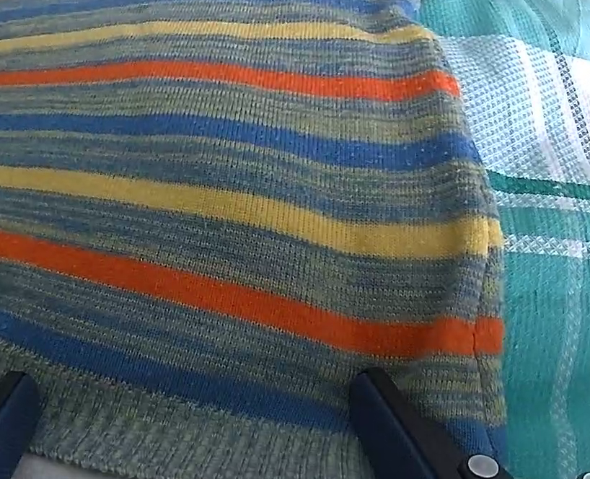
> What's the z-distance of the striped sweater located at (x=169, y=136) from the camera? Roughly is fine.
5 in
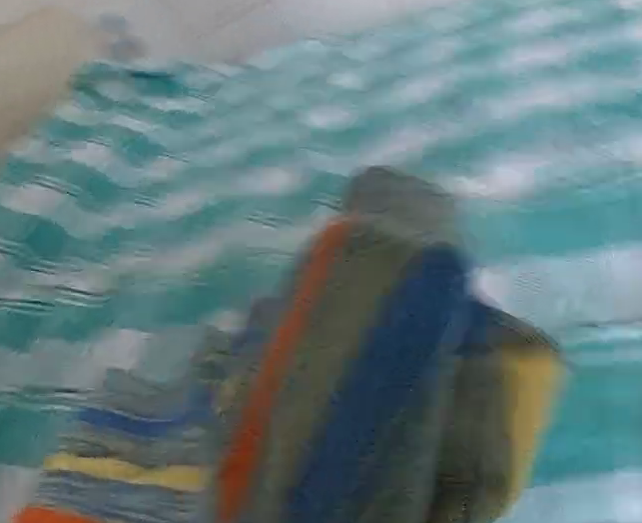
> What's the z-distance of the surface at (x=246, y=173) from the camera? Roughly is fine.
34 in
